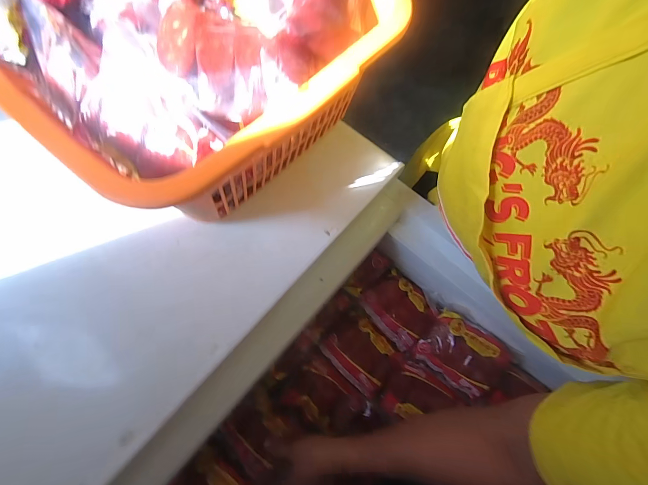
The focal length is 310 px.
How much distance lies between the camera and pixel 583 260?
20.9 centimetres

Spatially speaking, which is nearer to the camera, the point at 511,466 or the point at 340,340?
the point at 511,466

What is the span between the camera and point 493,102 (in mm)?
249

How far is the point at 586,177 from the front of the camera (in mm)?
198

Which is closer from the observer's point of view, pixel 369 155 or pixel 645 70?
pixel 645 70

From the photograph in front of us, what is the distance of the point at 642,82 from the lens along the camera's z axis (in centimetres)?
16.9

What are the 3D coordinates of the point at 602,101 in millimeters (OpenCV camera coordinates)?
(158, -80, 185)

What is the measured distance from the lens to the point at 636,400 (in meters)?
0.22

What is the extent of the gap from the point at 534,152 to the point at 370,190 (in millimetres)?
223

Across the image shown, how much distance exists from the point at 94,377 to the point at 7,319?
0.417 ft

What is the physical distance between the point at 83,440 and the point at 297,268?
29.4 centimetres

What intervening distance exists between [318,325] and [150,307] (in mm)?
261

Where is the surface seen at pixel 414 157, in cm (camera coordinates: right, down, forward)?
(16.2, -15.3, 57.5)

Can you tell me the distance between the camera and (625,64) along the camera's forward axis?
0.17 meters

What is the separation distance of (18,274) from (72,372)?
5.43 inches

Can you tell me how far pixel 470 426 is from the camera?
34.6 centimetres

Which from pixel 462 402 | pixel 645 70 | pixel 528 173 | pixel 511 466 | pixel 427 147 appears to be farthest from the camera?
pixel 427 147

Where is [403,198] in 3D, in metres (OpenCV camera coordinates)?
(0.123, -0.068, 0.492)

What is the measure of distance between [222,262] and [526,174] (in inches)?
12.57

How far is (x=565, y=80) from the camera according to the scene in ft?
0.66

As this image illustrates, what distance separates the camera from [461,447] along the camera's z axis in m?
0.34

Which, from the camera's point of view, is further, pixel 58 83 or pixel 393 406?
pixel 393 406

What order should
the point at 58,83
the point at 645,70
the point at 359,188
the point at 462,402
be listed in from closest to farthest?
the point at 645,70
the point at 58,83
the point at 359,188
the point at 462,402
